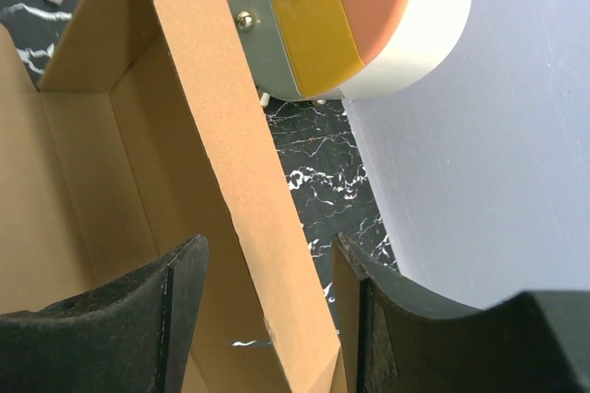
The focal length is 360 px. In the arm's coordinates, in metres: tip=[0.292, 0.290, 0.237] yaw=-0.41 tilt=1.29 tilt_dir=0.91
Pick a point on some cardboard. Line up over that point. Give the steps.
Cardboard: pixel (107, 164)
Going straight down, the gripper lands at: (105, 283)
Offset right in the picture ≈ -0.014 m
Offset up in the picture ≈ 0.107 m
Picture right, in the arm's axes = (cos(yaw), sin(yaw)) = (cos(-0.41), sin(-0.41)) = (0.917, -0.399)
Picture up, in the arm's axes = (-sin(yaw), cos(yaw)) = (0.399, 0.917)
Move = offset right * picture right + offset up * picture up = -0.014 * (0.917, -0.399) + 0.107 * (0.399, 0.917) = (0.030, 0.104) m
New position = tip + move = (0.292, 0.290) + (0.030, 0.104) = (0.322, 0.394) m
Distance to move = sqrt(0.030^2 + 0.104^2) = 0.108 m
Already lined up (within 0.02 m)? 0.108 >= 0.02, so no
